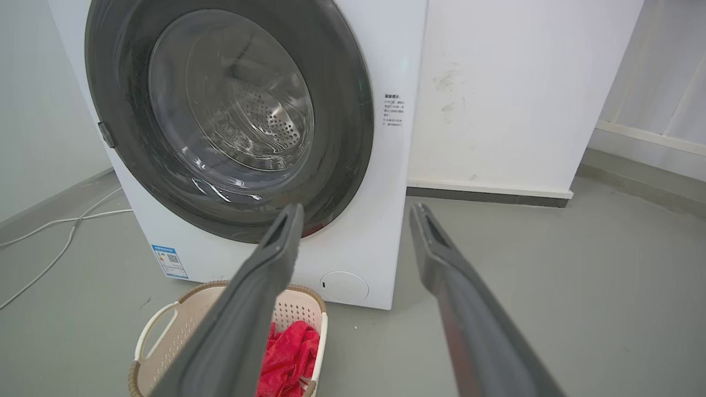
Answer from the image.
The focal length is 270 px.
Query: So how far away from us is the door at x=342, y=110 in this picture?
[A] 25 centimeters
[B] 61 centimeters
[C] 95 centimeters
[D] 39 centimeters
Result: D
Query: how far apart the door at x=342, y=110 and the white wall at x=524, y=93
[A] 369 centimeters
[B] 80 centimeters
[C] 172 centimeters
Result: B
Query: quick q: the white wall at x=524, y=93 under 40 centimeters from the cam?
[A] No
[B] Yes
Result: A
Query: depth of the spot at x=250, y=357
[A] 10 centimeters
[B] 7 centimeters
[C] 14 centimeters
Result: B
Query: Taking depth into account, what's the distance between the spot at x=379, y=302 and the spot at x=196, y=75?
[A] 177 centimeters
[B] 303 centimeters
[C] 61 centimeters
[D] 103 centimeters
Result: C
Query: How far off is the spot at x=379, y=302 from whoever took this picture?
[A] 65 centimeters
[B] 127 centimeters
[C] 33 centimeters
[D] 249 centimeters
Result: A
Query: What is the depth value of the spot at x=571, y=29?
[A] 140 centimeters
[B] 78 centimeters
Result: B
